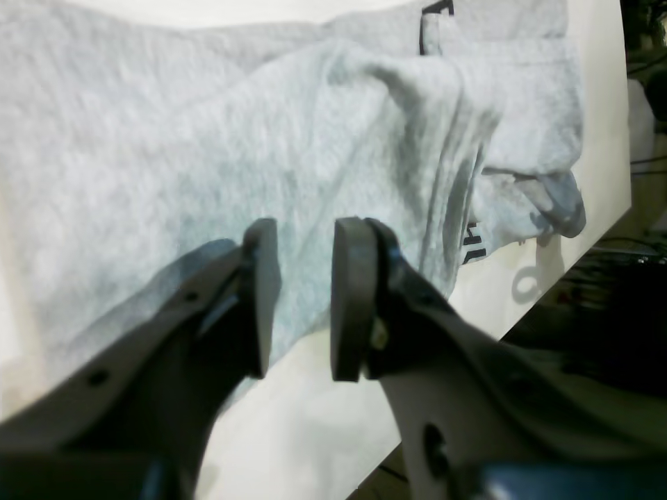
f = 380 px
Prompt: Depth to the spot at pixel x=336, y=23, please.
Response: Around 224 mm

Prompt: Tell me the distance from the viewpoint to the T-shirt @ x=181, y=160.
Response: Around 172 mm

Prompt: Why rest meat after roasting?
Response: Resting lets the juices settle back through the meat, so less is lost when it is carved.

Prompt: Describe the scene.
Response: A light grey piece of fabric, which looks like a garment, lies loosely folded on a white surface. Two dark gripper fingers reach in from the bottom of the view. Beyond the edge of the surface, the background is dark, with some cables visible.

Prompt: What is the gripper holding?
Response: The gripper doesn't appear to be holding anything, as its fingers are open above the grey fabric.

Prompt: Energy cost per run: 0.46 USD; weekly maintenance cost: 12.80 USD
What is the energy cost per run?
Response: The energy cost per run is 0.46 USD.

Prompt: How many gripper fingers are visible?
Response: Two fingers.

